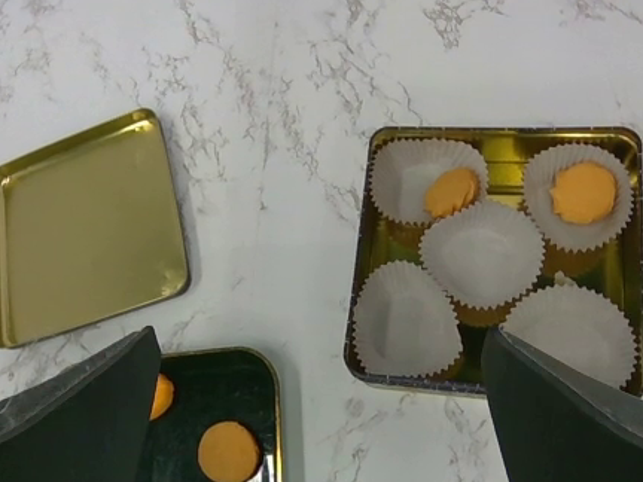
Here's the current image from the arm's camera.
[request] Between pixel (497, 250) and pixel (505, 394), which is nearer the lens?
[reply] Pixel (505, 394) is closer to the camera.
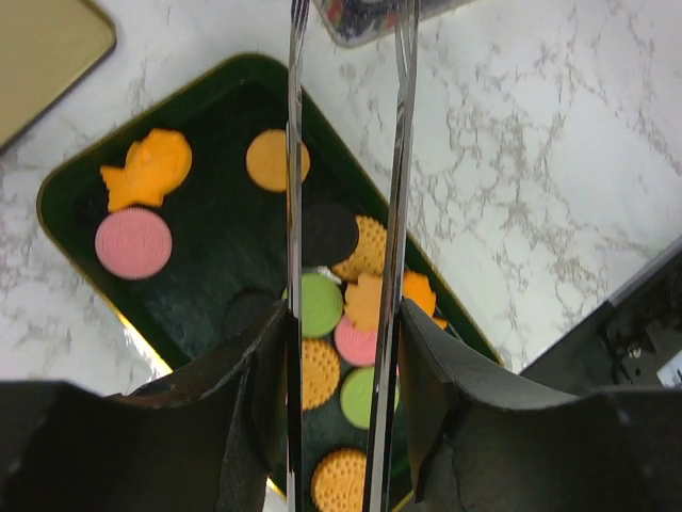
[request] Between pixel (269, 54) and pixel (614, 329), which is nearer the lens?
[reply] Pixel (269, 54) is closer to the camera.
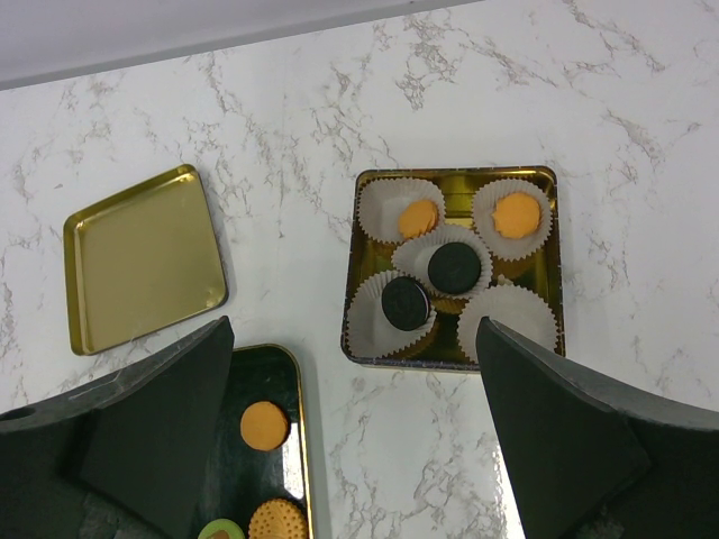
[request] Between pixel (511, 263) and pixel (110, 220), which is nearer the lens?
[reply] Pixel (511, 263) is closer to the camera.
